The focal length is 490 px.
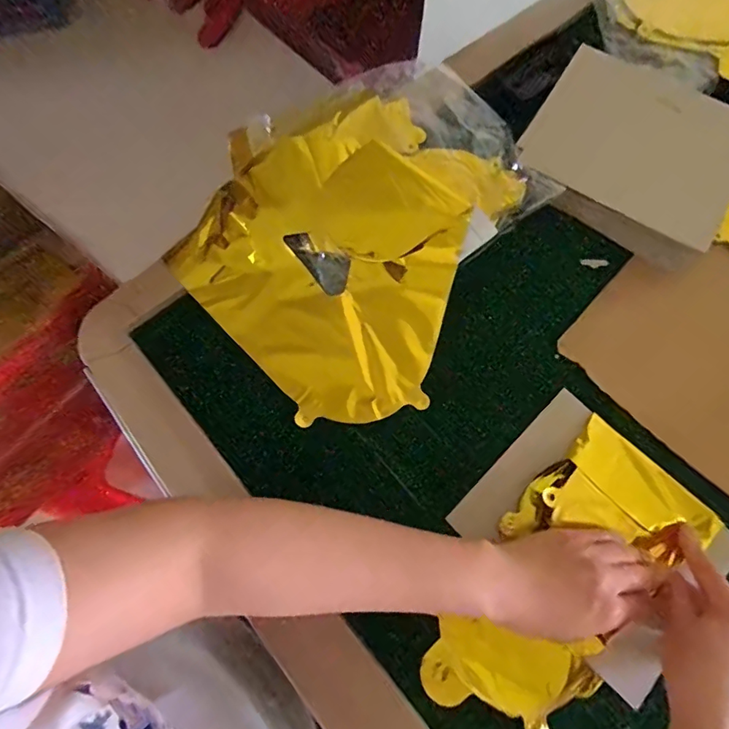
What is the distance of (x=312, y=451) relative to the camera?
431mm

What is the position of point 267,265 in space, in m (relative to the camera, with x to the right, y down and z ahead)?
(-0.095, -0.096, 0.476)

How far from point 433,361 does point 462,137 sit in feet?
0.815

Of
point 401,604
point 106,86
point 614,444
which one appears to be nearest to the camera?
point 401,604

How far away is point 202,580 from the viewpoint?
11.36 inches

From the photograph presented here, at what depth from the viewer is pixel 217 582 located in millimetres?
294

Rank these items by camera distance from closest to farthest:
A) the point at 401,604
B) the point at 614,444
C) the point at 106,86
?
1. the point at 401,604
2. the point at 106,86
3. the point at 614,444

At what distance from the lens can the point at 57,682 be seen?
9.55 inches

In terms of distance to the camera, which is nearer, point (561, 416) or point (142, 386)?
point (561, 416)

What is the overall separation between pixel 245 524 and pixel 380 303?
0.248 m

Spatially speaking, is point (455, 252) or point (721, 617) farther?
point (455, 252)

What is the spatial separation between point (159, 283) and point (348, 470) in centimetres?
25.2

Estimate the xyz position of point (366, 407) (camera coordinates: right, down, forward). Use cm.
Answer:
(0.1, 3.8, 44.1)

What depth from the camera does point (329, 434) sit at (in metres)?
0.436

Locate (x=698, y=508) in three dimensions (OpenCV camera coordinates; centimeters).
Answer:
(28.0, 12.1, 41.2)

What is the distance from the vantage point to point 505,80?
580 millimetres

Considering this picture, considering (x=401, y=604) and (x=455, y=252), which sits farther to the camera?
(x=455, y=252)

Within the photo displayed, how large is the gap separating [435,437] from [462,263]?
17.2cm

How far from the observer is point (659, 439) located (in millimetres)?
447

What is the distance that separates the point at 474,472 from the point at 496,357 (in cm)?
10.9

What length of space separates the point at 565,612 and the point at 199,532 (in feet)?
0.801

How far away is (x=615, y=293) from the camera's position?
18.74 inches

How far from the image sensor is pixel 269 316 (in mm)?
467
